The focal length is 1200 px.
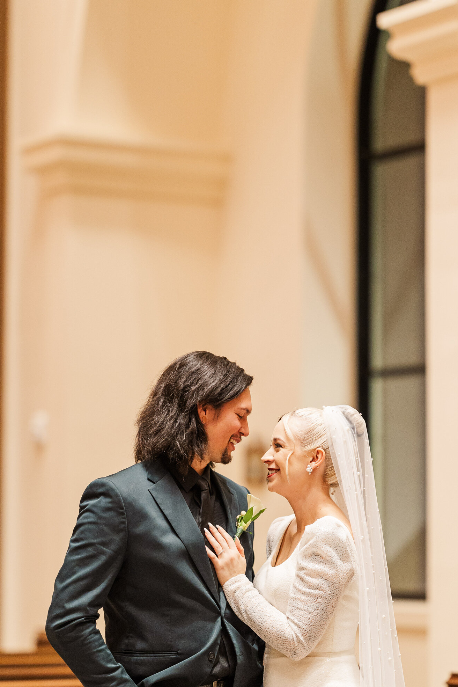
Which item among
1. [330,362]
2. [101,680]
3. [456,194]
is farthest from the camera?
[330,362]

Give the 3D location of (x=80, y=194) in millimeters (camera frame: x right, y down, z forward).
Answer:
(-1044, -1052, 8455)

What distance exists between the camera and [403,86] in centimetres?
824

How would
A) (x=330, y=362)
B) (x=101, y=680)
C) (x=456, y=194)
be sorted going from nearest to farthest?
1. (x=101, y=680)
2. (x=456, y=194)
3. (x=330, y=362)

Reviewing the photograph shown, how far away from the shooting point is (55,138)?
8275 millimetres

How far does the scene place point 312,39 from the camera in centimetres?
788

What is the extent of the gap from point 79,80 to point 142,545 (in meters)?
5.83

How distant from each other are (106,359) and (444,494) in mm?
3309

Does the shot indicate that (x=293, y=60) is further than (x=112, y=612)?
Yes

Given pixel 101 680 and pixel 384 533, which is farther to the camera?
pixel 384 533

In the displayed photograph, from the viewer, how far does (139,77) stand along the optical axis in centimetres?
860

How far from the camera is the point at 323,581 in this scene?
10.6ft

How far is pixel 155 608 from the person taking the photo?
10.5 feet

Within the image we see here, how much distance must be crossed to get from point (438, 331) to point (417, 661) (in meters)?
2.53

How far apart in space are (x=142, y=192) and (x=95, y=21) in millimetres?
1222

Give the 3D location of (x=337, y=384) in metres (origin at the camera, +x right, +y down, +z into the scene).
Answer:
(0.72, 0.27, 7.93)

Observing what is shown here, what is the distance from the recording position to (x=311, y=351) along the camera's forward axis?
7818 mm

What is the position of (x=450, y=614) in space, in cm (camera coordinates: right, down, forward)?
(108, 132, 577)

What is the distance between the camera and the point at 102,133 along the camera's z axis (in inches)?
334

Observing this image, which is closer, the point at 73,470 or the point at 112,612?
the point at 112,612

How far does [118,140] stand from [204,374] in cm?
534

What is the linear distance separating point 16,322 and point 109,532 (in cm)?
597

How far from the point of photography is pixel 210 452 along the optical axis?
11.0 feet
